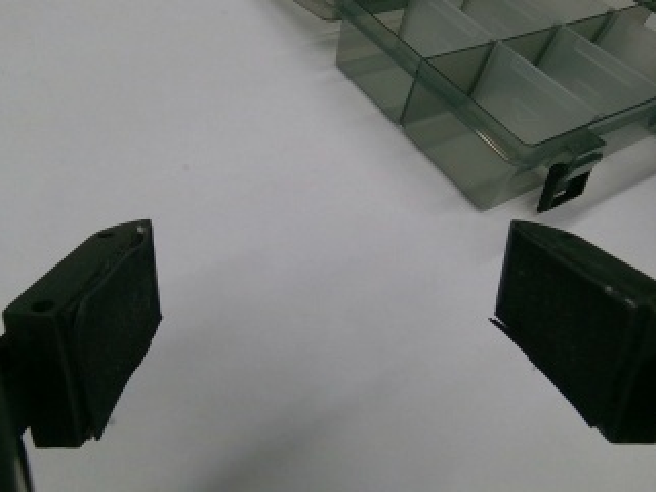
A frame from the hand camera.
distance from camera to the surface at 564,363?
8.3 cm
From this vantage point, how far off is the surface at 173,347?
15.0 cm
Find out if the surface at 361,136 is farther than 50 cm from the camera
Nope
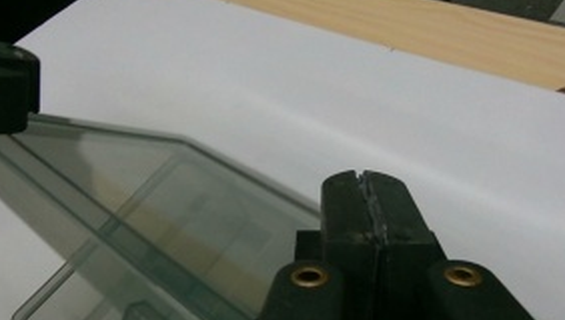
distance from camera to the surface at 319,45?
38.8 cm
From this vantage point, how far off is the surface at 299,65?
37.8 cm
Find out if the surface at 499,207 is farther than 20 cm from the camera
Yep
